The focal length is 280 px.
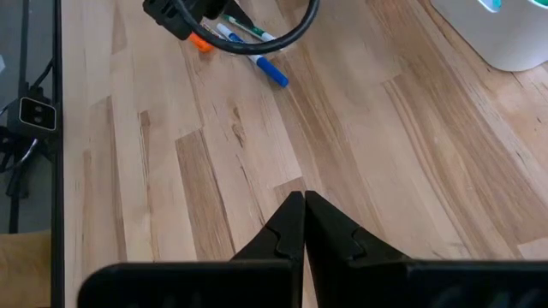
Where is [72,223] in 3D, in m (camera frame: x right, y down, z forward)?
(-0.262, 0.088, 0.349)

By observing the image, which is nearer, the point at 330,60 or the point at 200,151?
the point at 330,60

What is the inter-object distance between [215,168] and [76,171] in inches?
8.50

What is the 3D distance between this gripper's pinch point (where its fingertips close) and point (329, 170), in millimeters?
157

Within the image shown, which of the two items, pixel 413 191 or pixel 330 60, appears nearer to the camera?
pixel 413 191

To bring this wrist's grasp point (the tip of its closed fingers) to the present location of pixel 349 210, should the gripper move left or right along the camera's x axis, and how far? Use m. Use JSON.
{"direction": "right", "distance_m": 0.052}

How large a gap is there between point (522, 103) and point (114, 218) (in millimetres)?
427

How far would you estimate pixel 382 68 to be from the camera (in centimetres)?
27.3

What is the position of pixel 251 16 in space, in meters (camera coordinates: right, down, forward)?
(-0.035, -0.174, 0.348)

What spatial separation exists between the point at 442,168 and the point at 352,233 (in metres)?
0.201

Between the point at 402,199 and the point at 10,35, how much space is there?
3.110 metres

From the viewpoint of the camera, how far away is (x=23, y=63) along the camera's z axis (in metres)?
2.007

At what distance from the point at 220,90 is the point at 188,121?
54 mm

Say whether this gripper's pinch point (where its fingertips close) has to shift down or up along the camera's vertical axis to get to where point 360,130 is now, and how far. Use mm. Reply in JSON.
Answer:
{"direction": "up", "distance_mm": 41}

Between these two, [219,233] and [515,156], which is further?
[219,233]

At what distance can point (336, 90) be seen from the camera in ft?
0.927

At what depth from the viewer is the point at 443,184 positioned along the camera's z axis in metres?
0.228

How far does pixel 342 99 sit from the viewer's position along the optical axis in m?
0.277

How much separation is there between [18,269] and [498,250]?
20.54 inches

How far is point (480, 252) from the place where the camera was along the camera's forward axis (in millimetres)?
207

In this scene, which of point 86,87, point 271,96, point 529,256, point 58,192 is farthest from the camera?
point 86,87

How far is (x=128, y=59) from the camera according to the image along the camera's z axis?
40.2 centimetres

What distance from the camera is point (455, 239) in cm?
21.4

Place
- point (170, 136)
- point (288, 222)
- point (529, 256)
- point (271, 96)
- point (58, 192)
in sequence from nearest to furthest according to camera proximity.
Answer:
point (288, 222) → point (529, 256) → point (271, 96) → point (170, 136) → point (58, 192)

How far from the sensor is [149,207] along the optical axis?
317 millimetres

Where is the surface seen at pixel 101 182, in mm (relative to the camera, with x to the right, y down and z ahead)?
(-227, 36, 352)

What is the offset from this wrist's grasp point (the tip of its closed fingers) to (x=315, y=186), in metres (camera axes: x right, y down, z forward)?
(0.024, 0.011, 0.153)
